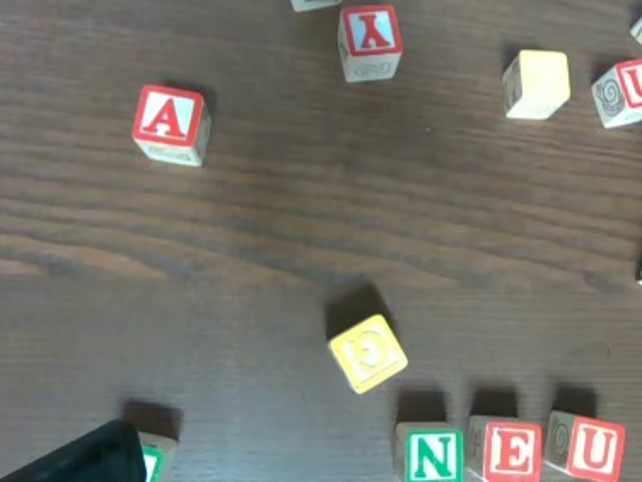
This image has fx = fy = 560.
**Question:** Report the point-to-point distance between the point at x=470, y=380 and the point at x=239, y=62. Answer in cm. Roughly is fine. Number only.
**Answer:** 23

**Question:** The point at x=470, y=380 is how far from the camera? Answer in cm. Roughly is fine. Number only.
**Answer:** 30

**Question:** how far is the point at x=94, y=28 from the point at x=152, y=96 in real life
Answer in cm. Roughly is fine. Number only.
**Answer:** 7

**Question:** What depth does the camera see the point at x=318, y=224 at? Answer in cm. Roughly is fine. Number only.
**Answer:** 32

